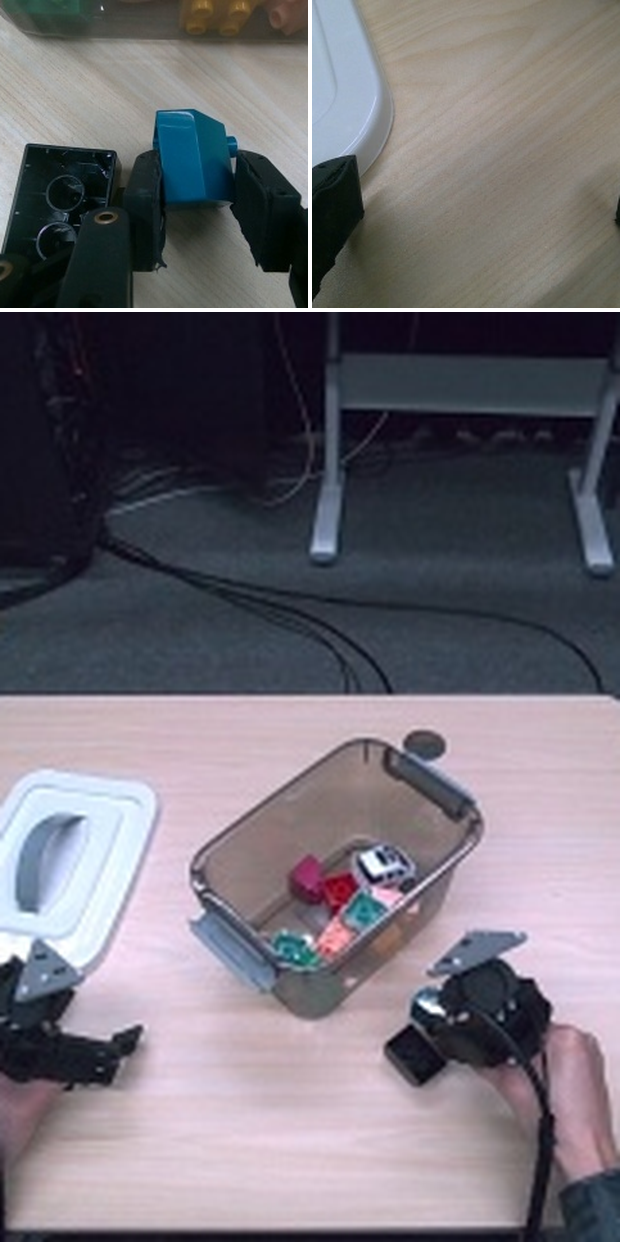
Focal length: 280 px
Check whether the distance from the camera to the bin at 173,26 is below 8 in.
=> Yes.
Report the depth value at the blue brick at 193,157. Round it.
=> 3 in.
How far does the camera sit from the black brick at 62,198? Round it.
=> 4 in.
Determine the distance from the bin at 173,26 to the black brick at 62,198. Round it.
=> 4 in.
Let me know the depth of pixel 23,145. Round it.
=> 5 in.
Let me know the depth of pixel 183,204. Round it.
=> 3 in.
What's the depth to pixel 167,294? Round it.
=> 4 in.
